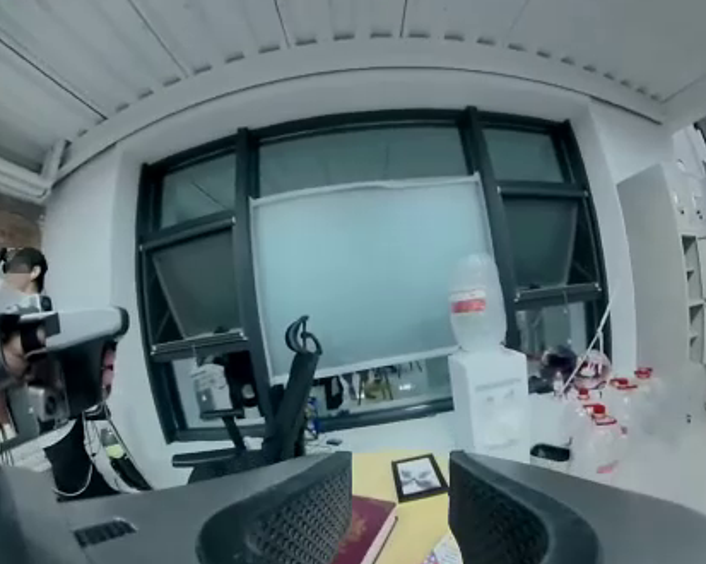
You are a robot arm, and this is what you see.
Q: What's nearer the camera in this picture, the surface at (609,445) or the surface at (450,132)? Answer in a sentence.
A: Between the surface at (609,445) and the surface at (450,132), the one closer to the camera is the surface at (609,445).
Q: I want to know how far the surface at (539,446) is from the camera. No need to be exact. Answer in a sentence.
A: The distance from the camera to the surface at (539,446) is 1.0 metres.
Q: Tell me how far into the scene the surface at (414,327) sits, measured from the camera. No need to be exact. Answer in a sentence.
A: Relative to the camera, the surface at (414,327) sits at a depth of 1.6 metres.
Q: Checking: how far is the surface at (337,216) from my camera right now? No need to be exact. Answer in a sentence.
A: From the viewpoint of this photo, the surface at (337,216) is 1.8 metres away.
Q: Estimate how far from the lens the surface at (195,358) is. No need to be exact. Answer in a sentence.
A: The distance between the lens and the surface at (195,358) is 1.7 metres.
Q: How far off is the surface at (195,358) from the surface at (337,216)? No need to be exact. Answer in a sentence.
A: The segment joining the surface at (337,216) and the surface at (195,358) has a length of 1.4 metres.
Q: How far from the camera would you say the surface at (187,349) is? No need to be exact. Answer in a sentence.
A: The picture puts the surface at (187,349) at a depth of 1.7 metres.
